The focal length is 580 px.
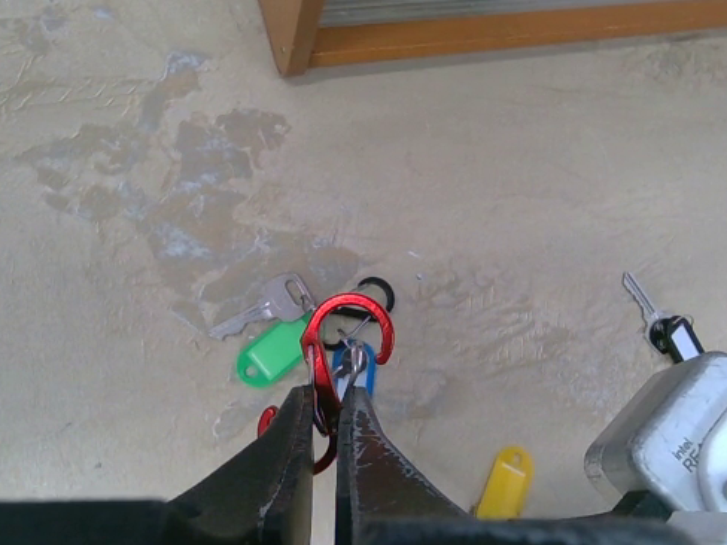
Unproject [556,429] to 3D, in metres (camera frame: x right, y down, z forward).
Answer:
(0.106, 0.087, 0.315)

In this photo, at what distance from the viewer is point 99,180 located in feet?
0.941

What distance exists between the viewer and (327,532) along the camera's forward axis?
0.038 m

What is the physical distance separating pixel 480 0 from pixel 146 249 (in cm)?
25.1

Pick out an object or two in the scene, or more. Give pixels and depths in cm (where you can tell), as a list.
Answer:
- blue tag (359, 373): 27.9 cm
- green-tagged key (270, 353): 28.3 cm
- red clip (352, 300)

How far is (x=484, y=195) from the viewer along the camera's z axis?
1.114 feet

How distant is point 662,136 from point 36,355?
0.389 m

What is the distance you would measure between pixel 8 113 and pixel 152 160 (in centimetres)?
7.1

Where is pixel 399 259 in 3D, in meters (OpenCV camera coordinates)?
(0.020, -0.007, 0.316)

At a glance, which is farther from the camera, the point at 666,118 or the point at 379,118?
the point at 666,118

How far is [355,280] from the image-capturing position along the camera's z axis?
1.007 ft

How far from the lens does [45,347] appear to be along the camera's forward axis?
26.2cm

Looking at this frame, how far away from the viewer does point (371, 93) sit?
337 millimetres

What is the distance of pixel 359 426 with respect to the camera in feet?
0.359

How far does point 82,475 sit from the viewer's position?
0.253m

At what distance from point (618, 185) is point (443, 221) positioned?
4.89 inches

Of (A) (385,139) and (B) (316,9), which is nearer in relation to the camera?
(B) (316,9)

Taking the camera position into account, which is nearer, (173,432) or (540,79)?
(173,432)
